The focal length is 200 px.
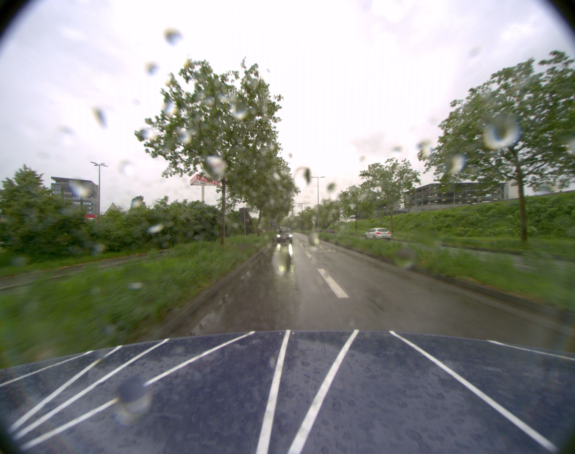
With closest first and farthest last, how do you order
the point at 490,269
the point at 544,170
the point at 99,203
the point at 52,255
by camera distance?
the point at 490,269 < the point at 52,255 < the point at 544,170 < the point at 99,203

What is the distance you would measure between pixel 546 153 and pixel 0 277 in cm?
2452

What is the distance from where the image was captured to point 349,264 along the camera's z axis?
9.01 metres

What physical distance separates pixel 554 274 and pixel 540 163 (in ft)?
39.6

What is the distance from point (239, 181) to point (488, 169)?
1687 centimetres

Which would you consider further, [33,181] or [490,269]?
[33,181]

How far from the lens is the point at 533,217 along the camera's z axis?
2370 centimetres

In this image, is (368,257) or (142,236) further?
(142,236)

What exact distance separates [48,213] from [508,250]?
78.4 feet

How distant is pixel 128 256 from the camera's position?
12.2 m

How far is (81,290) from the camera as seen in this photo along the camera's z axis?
443cm

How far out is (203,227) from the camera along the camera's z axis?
2404 centimetres

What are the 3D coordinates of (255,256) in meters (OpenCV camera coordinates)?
(-1.85, 1.54, 11.37)

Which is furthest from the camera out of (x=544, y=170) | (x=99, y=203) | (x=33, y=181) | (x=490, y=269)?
(x=99, y=203)

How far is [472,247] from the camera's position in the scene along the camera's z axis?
13.6 metres

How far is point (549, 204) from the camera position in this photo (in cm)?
2379

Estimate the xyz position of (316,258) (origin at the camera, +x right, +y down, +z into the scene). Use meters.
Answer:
(1.50, 1.57, 10.89)

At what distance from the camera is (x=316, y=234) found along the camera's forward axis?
31.6 meters

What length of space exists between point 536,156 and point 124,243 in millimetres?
24260

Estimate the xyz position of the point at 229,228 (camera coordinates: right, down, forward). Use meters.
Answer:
(-10.11, -0.07, 34.39)

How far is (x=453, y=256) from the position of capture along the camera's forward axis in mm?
6732

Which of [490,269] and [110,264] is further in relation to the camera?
[110,264]

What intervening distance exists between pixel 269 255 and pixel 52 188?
17.8 metres
